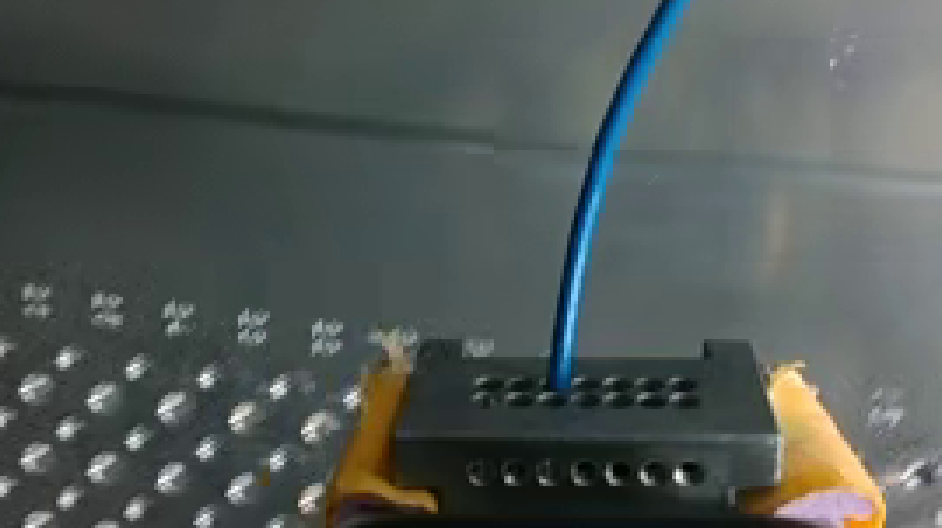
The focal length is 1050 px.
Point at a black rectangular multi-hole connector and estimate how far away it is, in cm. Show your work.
Position in the image: (649, 442)
Edge pixels: (397, 426), (775, 426)
Span in pixels = 775 - 397 = 378 px
True span ≈ 4.0 cm
Distance from the camera = focal length * true span / span in pixels = 1050 * 4.0 / 378 = 11.1 cm
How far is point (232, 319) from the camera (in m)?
0.272
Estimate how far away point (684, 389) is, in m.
0.118
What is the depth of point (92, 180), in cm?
27.1
